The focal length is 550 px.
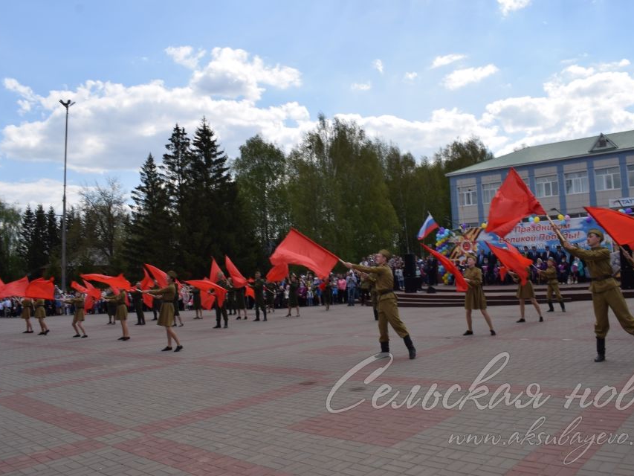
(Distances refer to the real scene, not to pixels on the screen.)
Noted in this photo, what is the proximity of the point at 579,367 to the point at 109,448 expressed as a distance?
21.0ft

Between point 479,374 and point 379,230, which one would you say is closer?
point 479,374

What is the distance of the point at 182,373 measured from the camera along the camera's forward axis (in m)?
9.76

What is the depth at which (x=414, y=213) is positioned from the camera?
58.5 m

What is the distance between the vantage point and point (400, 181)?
58.8 m

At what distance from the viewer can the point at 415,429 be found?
5.58 meters

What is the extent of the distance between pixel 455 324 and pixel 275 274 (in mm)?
5325

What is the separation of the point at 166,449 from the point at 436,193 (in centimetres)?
5548

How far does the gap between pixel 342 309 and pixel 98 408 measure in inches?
733

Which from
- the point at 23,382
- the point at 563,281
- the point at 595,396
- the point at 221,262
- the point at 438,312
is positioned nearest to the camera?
the point at 595,396

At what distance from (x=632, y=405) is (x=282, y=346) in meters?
8.14

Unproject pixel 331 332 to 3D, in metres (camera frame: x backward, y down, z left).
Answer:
(-15.52, 2.67, -0.40)

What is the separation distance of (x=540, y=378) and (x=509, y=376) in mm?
424

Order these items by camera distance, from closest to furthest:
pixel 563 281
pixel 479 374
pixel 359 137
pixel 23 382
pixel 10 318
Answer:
pixel 479 374 → pixel 23 382 → pixel 563 281 → pixel 10 318 → pixel 359 137

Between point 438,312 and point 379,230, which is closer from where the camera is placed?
point 438,312

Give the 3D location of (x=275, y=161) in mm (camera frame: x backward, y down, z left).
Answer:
(-55045, -7738, 4182)

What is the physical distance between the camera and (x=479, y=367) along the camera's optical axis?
8.60 metres

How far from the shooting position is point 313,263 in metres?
10.0

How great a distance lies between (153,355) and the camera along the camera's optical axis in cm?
1252

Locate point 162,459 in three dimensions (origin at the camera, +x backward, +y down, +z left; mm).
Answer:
(-5168, 2083, 1456)

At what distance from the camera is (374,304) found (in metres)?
17.7

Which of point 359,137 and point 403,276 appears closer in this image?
point 403,276

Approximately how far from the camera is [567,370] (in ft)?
25.7
